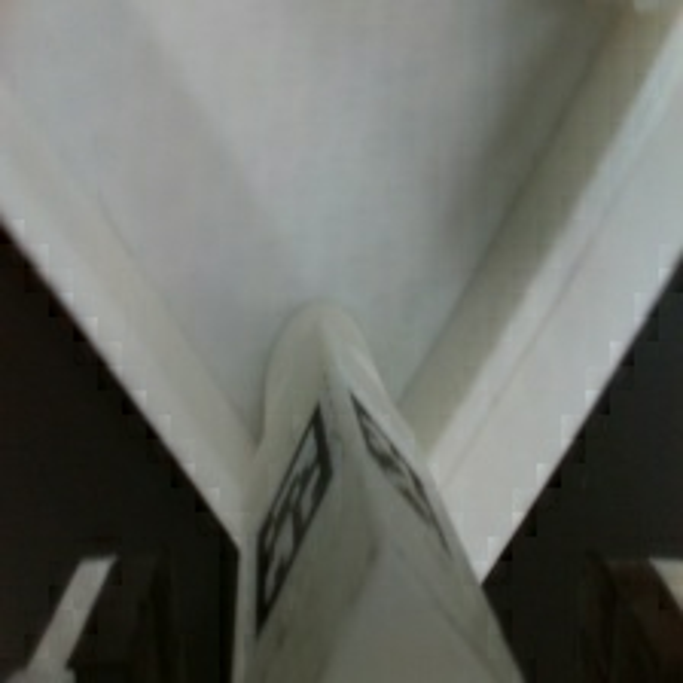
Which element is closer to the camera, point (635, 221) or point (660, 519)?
point (635, 221)

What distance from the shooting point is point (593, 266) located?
125mm

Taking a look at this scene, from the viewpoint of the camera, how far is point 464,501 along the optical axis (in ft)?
0.43

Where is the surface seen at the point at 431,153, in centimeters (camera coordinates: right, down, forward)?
(2.5, -3.0, 14.1)

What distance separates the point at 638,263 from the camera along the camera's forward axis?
12.7 centimetres

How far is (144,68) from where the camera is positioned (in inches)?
4.94

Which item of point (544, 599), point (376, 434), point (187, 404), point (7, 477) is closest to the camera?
point (376, 434)

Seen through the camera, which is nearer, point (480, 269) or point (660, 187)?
point (660, 187)

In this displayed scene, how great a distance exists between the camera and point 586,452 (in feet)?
0.54

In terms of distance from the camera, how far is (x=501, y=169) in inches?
5.70

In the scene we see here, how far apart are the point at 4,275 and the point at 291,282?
0.08m

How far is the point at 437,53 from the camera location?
13.7 centimetres

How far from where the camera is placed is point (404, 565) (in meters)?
0.06

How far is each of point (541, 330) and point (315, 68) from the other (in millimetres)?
72

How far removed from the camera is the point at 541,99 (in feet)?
0.47

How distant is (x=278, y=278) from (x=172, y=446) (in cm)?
4.1

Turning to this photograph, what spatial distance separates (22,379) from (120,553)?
0.126 feet

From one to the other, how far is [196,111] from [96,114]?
25mm

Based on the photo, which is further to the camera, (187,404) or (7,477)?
(7,477)

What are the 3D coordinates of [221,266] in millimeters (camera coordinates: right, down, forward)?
(-35, -11, 136)

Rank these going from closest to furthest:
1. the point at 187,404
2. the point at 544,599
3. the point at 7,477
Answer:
the point at 187,404
the point at 7,477
the point at 544,599

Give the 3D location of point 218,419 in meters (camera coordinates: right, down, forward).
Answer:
(-0.034, 0.012, 0.126)
